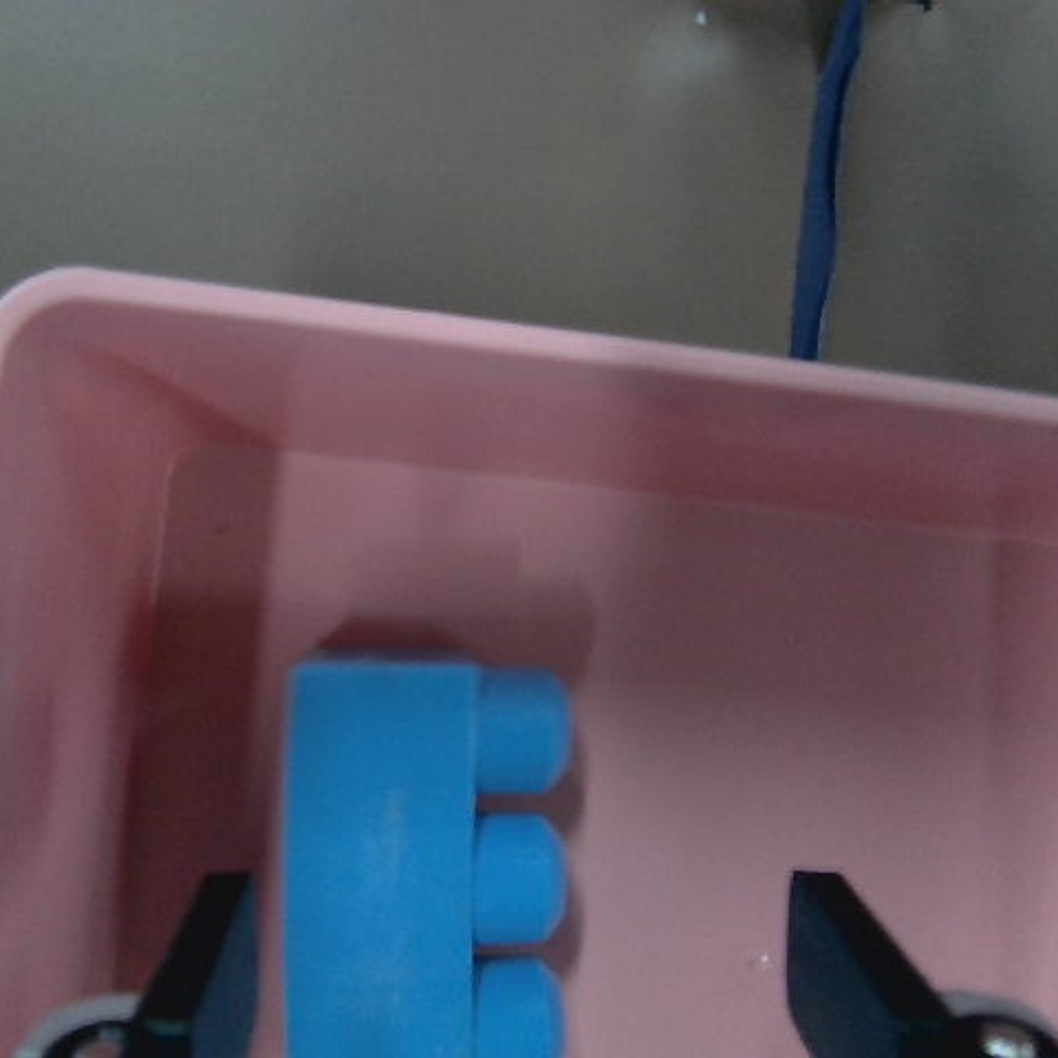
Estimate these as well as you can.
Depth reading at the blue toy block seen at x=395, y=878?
about 20.8 centimeters
